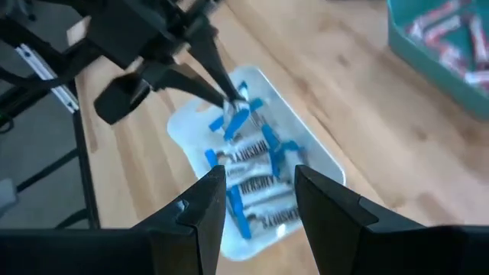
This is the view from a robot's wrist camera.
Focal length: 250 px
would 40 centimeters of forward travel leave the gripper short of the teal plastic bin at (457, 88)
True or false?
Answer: False
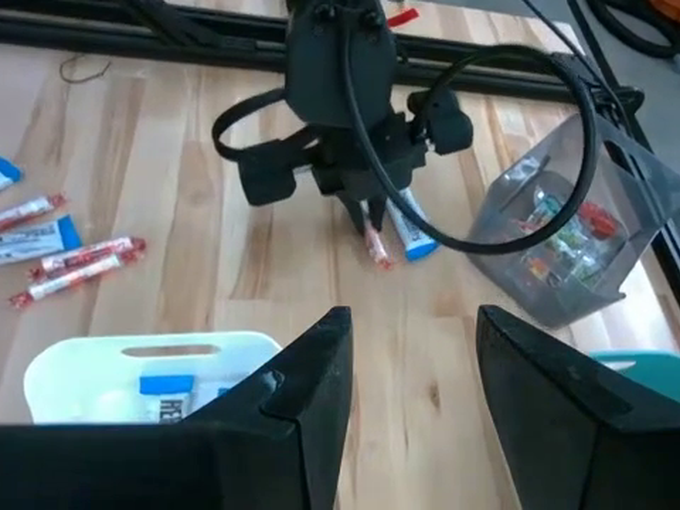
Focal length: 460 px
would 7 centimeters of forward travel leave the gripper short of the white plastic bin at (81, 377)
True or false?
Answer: True
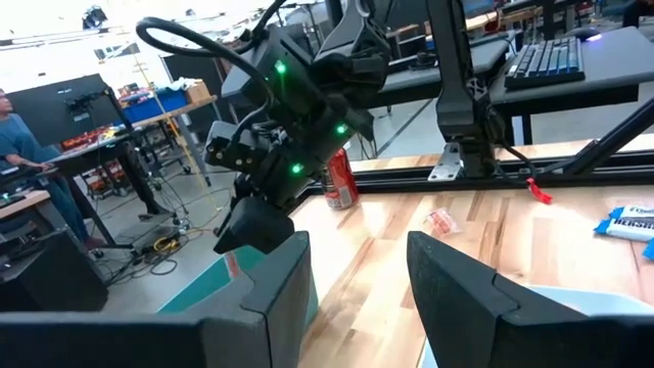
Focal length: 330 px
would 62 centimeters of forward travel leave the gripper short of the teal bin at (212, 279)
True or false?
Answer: False
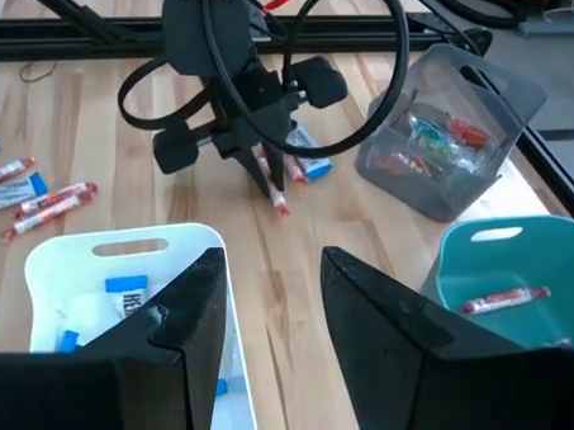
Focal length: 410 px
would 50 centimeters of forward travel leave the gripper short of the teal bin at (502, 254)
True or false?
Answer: False
